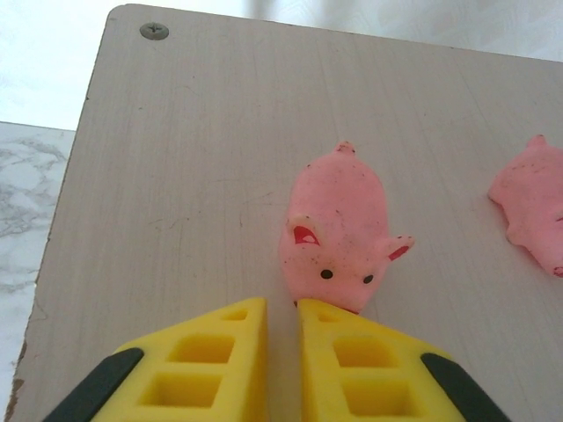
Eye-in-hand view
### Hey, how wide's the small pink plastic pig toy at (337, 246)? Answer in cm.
The span of the small pink plastic pig toy at (337, 246) from edge to edge is 3.4 centimeters.

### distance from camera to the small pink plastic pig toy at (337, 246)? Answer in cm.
Along the camera's viewing axis, the small pink plastic pig toy at (337, 246) is 8.3 centimeters out.

